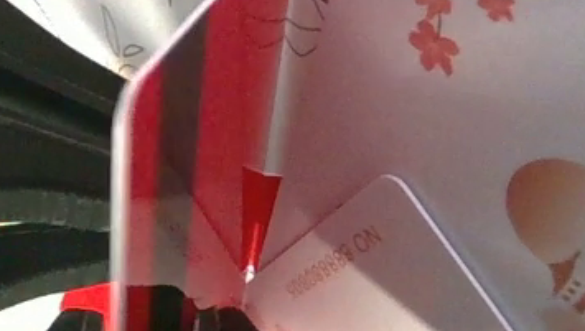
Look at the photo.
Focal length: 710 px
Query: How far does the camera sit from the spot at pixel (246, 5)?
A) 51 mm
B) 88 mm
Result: B)
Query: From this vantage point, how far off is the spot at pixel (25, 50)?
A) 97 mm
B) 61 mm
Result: A)
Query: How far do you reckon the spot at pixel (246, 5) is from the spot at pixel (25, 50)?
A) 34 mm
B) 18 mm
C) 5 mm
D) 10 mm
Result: A)
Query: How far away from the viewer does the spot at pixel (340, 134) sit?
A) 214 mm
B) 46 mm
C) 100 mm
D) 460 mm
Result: C)
